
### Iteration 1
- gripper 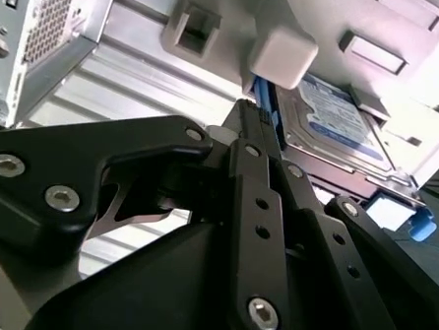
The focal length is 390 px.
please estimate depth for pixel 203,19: 31.0 cm
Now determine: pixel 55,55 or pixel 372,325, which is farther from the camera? Pixel 55,55
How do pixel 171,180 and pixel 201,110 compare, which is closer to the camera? Pixel 171,180
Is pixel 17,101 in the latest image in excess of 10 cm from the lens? Yep

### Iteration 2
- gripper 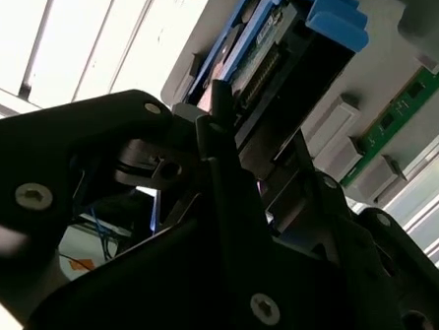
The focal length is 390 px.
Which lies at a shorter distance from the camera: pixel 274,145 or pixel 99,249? Pixel 274,145
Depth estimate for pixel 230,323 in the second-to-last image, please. 6.2 cm
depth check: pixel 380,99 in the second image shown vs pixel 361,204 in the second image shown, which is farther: Pixel 361,204 in the second image shown

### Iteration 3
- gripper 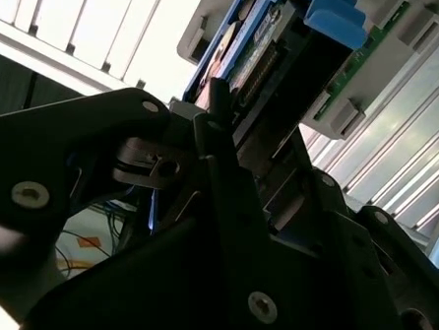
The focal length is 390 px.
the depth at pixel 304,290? 8.2 cm

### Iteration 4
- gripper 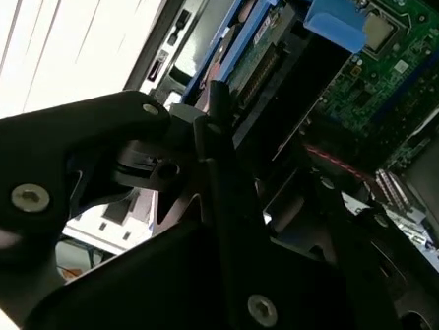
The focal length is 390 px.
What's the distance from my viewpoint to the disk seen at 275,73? 12.5 cm
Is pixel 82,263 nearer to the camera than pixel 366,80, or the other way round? Pixel 366,80
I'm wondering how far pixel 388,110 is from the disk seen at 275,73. 37.0 cm

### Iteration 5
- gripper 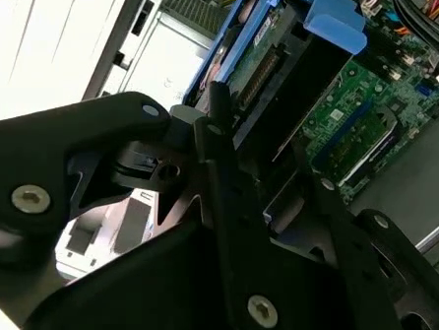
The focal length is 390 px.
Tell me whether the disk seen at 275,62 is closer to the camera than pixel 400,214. Yep
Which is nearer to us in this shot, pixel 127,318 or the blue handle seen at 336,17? Pixel 127,318
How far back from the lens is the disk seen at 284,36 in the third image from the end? 12.8 cm
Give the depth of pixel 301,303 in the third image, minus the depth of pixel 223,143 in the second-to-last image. -3.1 cm
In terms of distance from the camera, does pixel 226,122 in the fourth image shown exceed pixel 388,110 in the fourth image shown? Nope
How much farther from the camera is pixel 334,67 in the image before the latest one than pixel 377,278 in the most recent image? 3.4 cm
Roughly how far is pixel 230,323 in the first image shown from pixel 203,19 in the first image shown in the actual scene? 28.6 cm
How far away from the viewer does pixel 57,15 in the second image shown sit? 27.3 cm
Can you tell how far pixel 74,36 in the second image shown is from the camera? 28.0 cm
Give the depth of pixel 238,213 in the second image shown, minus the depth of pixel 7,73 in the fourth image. -38.7 cm
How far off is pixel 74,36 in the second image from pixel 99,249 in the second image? 121.3 cm
